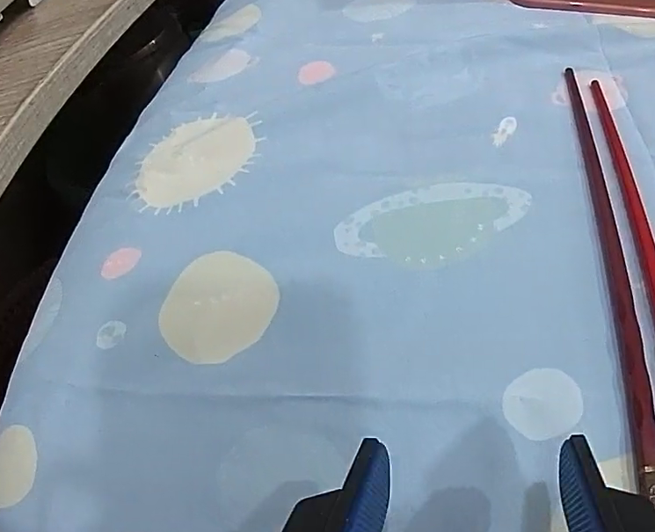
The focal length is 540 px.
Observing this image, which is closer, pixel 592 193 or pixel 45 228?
pixel 592 193

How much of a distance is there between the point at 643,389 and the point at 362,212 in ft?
0.399

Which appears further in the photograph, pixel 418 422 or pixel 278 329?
pixel 278 329

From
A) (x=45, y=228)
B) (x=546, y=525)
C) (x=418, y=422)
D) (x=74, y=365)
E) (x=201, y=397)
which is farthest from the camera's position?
(x=45, y=228)

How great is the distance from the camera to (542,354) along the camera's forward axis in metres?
0.158

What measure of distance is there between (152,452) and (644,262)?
18.3 centimetres

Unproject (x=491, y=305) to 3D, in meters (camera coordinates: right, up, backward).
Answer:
(0.054, -0.013, -0.173)

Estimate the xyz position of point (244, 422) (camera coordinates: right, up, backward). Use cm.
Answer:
(-2.8, -4.9, -16.8)

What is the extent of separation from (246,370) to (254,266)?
0.142 feet

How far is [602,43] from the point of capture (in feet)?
0.836

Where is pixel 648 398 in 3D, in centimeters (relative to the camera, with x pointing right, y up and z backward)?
(9.5, -4.0, -13.7)

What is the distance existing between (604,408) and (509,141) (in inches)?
4.89

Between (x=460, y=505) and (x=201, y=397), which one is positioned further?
(x=201, y=397)

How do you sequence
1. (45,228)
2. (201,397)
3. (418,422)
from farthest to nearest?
(45,228) → (201,397) → (418,422)

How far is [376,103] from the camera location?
251mm

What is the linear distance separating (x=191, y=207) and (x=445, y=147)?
4.47 inches

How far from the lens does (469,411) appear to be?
0.153 meters

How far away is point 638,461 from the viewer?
0.128 metres

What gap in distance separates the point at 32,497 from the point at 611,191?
25.3 centimetres

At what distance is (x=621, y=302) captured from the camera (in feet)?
0.524

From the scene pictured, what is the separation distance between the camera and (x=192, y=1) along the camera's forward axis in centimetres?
52.8

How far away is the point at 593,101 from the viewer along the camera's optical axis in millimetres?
226

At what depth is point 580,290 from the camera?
6.61 inches
